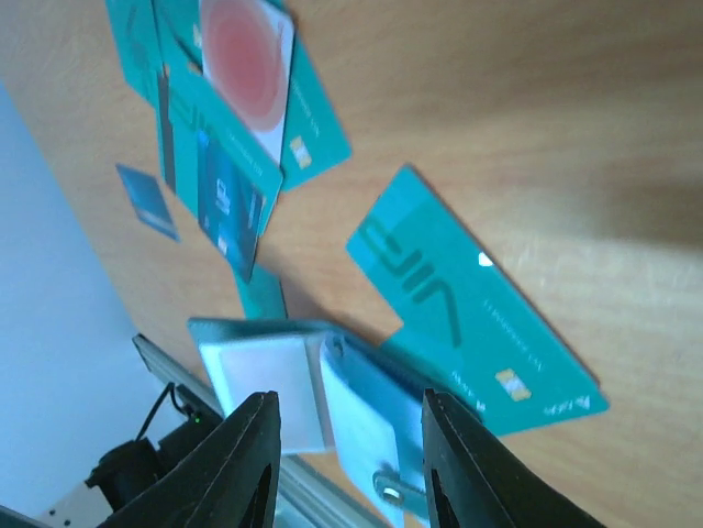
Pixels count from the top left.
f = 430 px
<question>Counting pixel columns from the left edge, does the teal card at <472, 332> come before the middle column?</question>
<answer>no</answer>
<question>If the teal card at <472, 332> were exchanged with the thin card at <231, 202>, would the teal card at <472, 332> have to travel leftward in the camera's view?</question>
<answer>yes</answer>
<question>If the camera were focused on the thin card at <231, 202>, would switching to the teal card at <472, 332> mean focusing nearer?</question>
<answer>yes</answer>
<question>Suppose a person claims the thin card at <231, 202> is farther from the lens than the teal card at <472, 332>. Is that person right or wrong?</question>
<answer>right</answer>
<question>Where should a highlight box go to cover the thin card at <231, 202>, left or right?</question>
<answer>left</answer>
